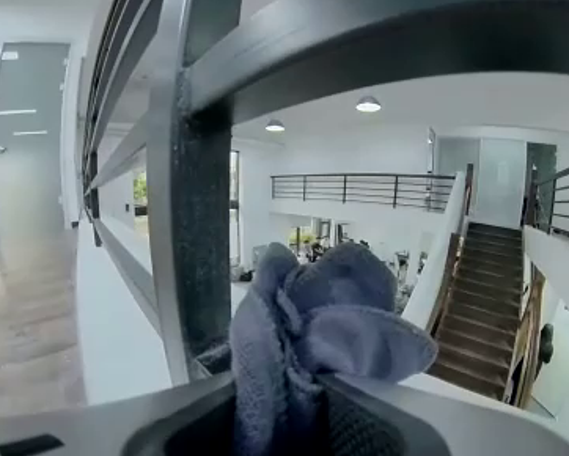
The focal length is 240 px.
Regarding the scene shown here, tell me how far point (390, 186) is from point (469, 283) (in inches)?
131.88

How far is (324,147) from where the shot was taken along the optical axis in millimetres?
7447

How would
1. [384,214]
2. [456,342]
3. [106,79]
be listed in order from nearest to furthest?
[106,79], [456,342], [384,214]

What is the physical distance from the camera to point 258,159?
27.492 feet

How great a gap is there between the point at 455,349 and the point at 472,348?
0.270 m

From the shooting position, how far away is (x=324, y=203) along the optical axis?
24.176 feet

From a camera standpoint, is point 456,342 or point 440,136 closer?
point 456,342

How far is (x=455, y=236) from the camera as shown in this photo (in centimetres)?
333.7

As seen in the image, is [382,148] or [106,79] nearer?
[106,79]

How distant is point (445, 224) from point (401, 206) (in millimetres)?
3168

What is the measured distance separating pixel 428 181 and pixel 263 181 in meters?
5.391

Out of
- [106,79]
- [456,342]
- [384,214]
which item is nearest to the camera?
[106,79]

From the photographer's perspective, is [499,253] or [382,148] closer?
[499,253]

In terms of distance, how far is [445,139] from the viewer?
6.227 meters

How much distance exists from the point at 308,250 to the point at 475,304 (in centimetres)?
826.7

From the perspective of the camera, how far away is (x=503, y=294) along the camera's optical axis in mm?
3040

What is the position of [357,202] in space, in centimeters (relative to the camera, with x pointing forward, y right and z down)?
(663.8, 207.2, -75.9)

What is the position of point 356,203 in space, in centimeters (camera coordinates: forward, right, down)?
(665.0, 203.0, -71.4)

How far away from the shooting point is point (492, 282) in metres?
3.302

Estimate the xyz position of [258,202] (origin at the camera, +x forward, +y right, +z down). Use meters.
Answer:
(8.605, -0.934, -0.945)

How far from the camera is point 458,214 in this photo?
12.035ft

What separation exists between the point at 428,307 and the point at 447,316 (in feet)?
4.118

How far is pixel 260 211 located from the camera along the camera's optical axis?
8.674 m
